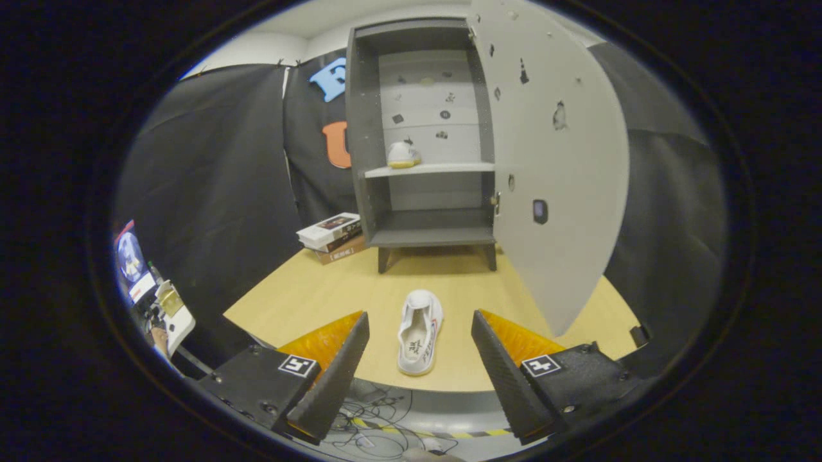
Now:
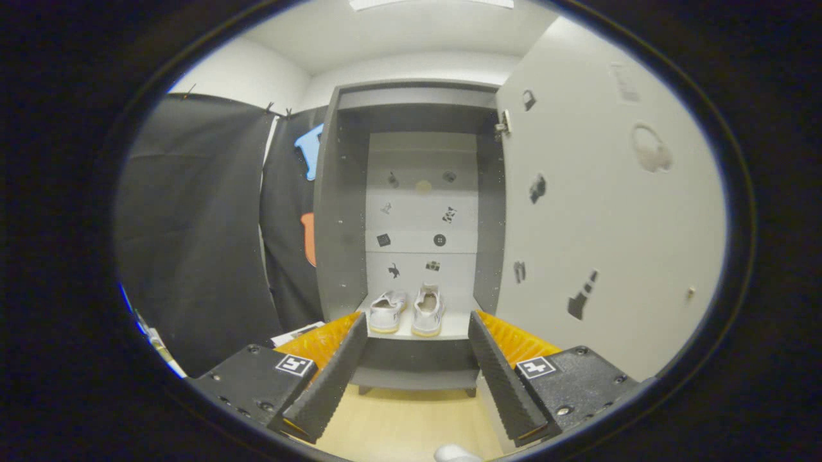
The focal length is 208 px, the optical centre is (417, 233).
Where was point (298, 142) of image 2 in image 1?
[312, 78]
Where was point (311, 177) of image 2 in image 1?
[328, 99]
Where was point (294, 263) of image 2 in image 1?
[318, 169]
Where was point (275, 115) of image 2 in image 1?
[286, 67]
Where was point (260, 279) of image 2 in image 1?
[287, 192]
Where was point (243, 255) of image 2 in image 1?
[270, 172]
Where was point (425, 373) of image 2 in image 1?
[443, 228]
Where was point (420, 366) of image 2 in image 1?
[439, 224]
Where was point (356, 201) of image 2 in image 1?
[374, 94]
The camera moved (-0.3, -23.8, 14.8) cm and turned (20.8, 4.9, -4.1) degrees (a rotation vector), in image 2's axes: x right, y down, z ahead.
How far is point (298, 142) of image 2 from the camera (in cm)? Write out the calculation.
Match in image 1: (312, 78)
Lens distortion: too large to triangulate
Depth by eye ≈ 87.7 cm
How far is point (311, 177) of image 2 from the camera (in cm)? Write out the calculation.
Match in image 1: (328, 99)
Lens distortion: too large to triangulate
Depth by eye ≈ 87.6 cm
